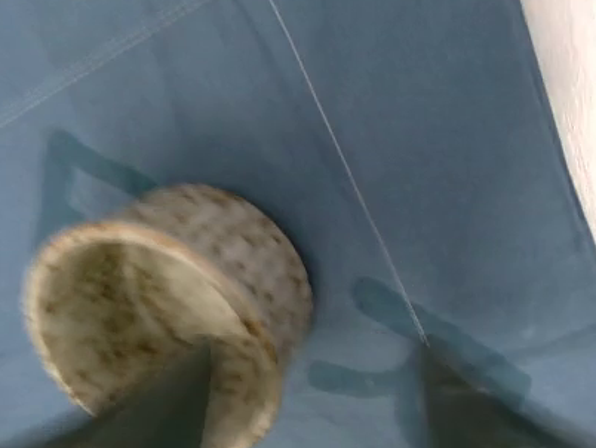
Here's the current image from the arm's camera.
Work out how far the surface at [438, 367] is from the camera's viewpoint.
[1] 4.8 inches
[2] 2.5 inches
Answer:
1
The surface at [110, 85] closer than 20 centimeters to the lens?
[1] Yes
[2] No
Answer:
1
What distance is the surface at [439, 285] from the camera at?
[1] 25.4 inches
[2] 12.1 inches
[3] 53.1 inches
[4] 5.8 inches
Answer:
4
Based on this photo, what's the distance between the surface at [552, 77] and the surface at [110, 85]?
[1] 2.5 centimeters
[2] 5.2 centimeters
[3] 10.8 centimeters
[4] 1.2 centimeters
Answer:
3
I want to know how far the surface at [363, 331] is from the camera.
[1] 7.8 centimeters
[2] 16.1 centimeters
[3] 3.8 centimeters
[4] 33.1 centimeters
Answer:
2
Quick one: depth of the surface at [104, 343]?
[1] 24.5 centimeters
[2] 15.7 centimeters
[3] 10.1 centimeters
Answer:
2
